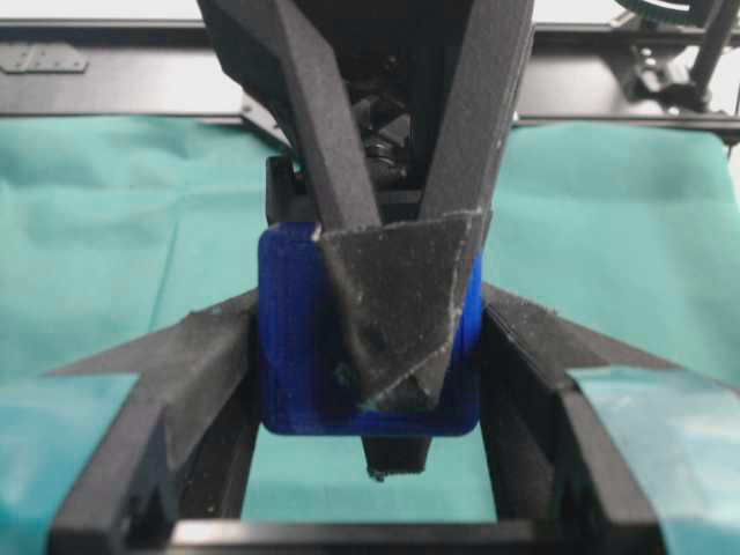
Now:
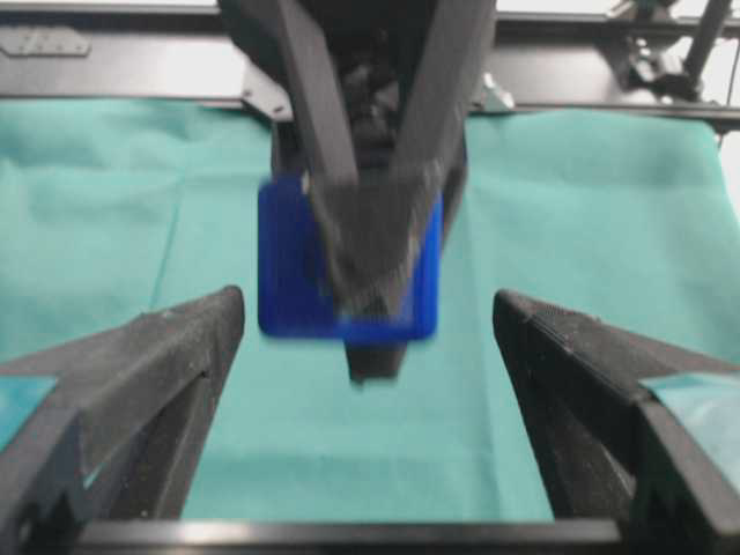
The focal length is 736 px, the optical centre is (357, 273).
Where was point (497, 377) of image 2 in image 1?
hidden
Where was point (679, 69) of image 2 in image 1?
[685, 79]
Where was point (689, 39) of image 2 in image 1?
[696, 48]
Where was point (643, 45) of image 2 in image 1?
[648, 55]
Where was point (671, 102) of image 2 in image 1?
[678, 113]
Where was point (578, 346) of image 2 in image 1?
on the gripper
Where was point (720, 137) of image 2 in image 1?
[729, 147]
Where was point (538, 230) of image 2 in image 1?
[544, 247]
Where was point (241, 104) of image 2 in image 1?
[240, 120]
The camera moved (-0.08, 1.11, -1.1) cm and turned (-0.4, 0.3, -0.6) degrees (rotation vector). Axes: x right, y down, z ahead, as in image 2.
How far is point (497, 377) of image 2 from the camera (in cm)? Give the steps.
Match in image 1: hidden, so can't triangulate
Estimated depth ≈ 49.5 cm
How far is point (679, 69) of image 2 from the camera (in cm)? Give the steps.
Match in image 1: (685, 79)
Lens distortion: small
Without the rotation = (685, 79) rotated by (0.4, -0.3, 0.6) degrees = (683, 77)
Shift in y = 77 − 69 = 8 px, too small to triangulate
Estimated depth ≈ 72.8 cm
